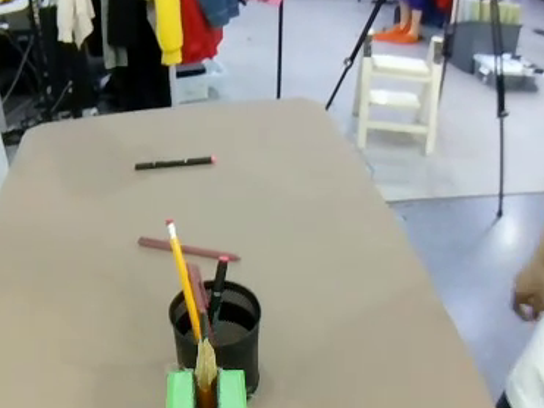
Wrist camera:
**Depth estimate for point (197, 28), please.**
195 cm

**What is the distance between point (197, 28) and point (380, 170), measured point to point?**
130 cm

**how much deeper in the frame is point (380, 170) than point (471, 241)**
47 cm

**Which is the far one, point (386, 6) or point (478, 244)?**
point (386, 6)

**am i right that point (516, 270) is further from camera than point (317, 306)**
yes

